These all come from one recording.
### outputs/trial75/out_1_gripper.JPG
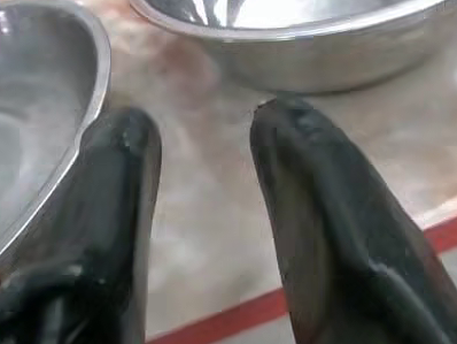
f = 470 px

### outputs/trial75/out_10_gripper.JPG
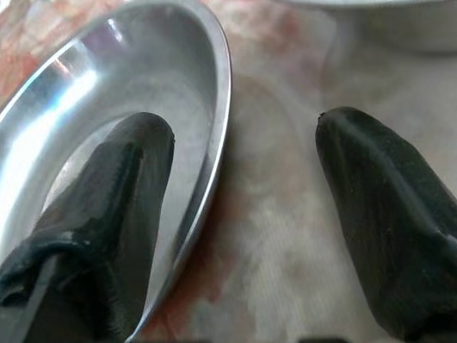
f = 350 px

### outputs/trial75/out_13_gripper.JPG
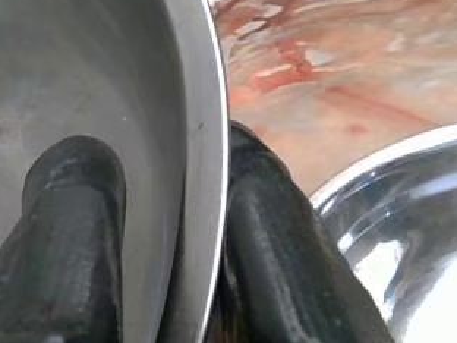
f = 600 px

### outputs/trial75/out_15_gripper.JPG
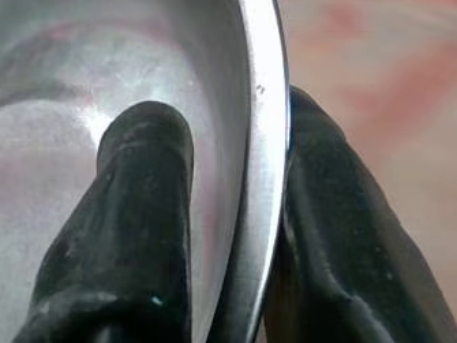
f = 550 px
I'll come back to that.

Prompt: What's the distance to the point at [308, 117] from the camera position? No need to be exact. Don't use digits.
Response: three inches

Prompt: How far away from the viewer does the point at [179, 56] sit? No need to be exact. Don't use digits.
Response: five inches

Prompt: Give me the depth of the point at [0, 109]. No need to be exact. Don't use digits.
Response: six inches

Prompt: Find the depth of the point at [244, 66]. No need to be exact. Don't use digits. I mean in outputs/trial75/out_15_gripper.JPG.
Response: three inches

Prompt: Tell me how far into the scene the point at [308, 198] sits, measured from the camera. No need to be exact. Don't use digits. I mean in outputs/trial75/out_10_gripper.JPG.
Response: four inches

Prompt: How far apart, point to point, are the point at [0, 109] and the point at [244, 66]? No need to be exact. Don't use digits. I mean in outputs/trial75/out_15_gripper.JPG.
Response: four inches

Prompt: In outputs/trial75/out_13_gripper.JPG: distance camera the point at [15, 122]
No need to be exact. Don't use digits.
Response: five inches

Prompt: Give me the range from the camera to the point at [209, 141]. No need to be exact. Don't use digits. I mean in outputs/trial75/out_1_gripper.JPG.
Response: seven inches

